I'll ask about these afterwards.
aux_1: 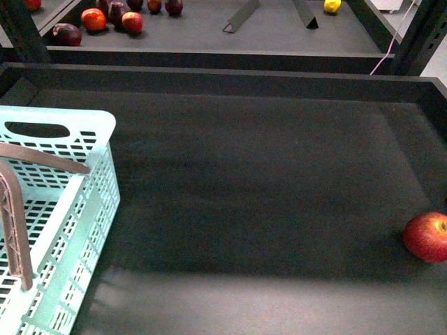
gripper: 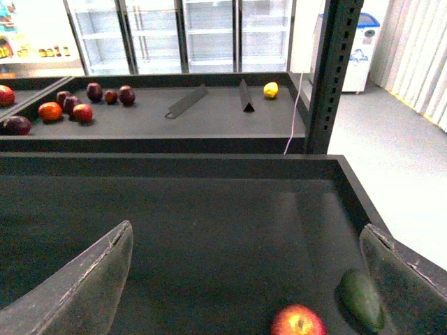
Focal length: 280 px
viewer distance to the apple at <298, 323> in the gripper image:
0.405 metres
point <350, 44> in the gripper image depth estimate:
0.608 metres
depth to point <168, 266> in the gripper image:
0.556 metres
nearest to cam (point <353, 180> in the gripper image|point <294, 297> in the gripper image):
point <294, 297> in the gripper image
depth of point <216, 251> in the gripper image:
0.585 metres
